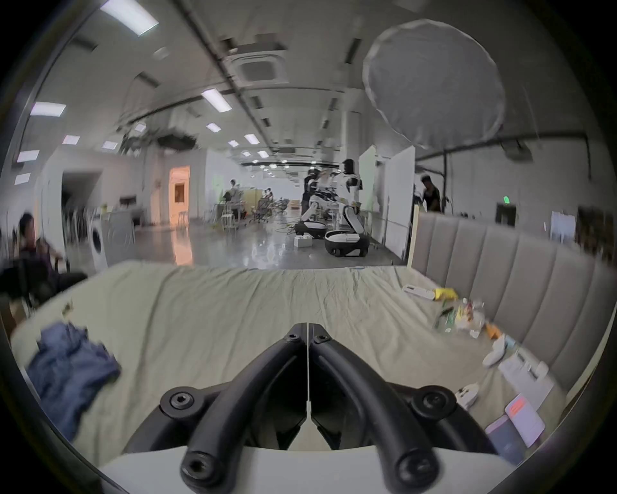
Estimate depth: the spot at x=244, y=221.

The spot at x=244, y=221 sits about 623 cm away.

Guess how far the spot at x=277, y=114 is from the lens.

Close to 584 cm.

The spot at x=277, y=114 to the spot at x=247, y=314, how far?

My estimate is 760 cm.

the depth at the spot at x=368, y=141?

Maybe 537 cm.

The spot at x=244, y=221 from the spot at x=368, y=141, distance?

About 516 cm apart.

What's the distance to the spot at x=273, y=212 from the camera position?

Its depth is about 672 cm.

